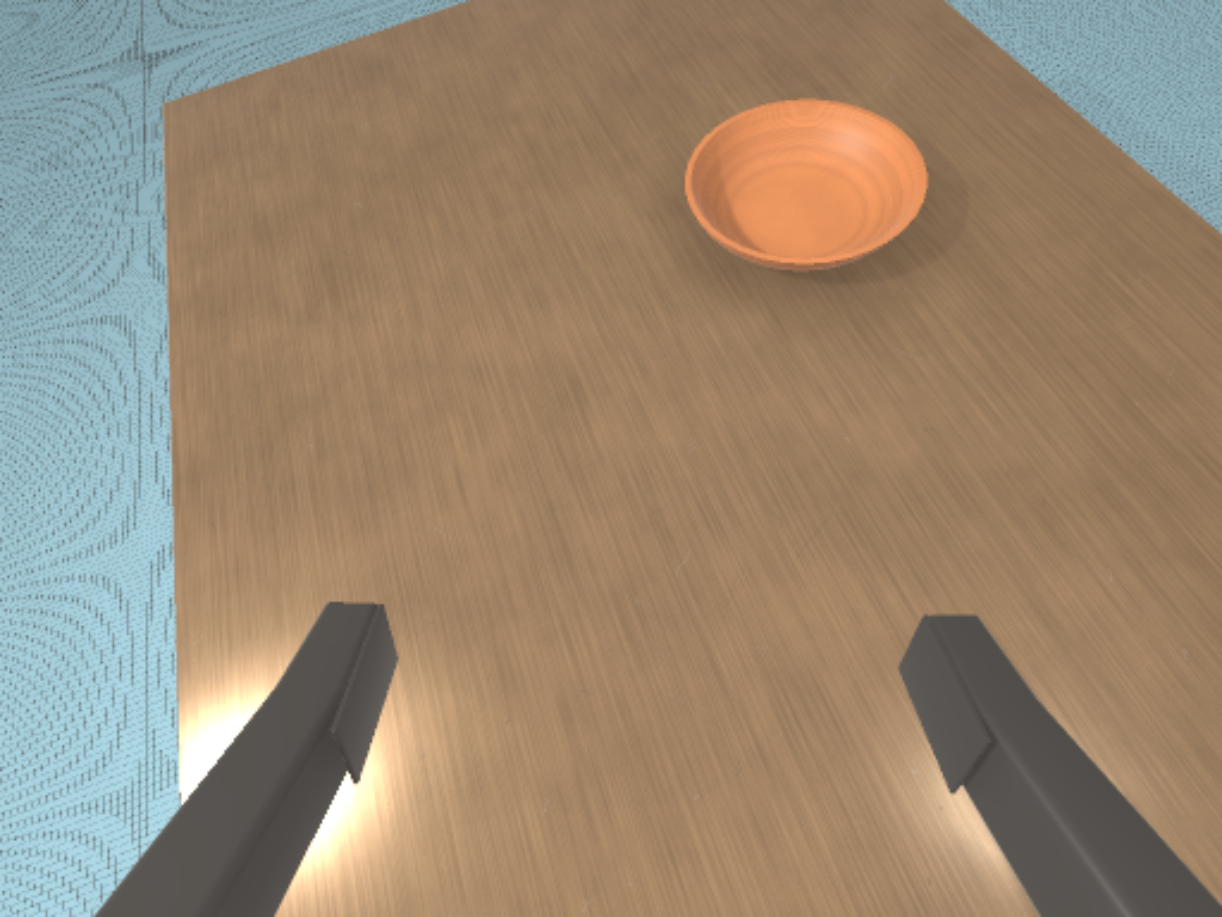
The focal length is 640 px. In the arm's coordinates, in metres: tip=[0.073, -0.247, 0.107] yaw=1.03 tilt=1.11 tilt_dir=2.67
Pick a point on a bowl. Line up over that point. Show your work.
Bowl: pixel (805, 185)
Where the gripper would land, going straight down: (675, 710)
Error right in the image ≈ 0.078 m
Error up in the image ≈ 0.260 m
Image right, in the arm's axes = (cos(yaw), sin(yaw)) = (cos(1.03), sin(1.03)) = (0.515, 0.857)
Image up, in the arm's axes = (-sin(yaw), cos(yaw)) = (-0.857, 0.515)
Move = error right · image right + error up · image up = 0.078 · (0.515, 0.857) + 0.260 · (-0.857, 0.515) = (-0.183, 0.201) m
Goal = tip + move = (0.073, -0.247) + (-0.183, 0.201) = (-0.110, -0.046) m
Distance to move = √((-0.183)² + 0.201²) = 0.272 m
Already lined up (within 0.02 m)? 0.272 ≥ 0.02, so no
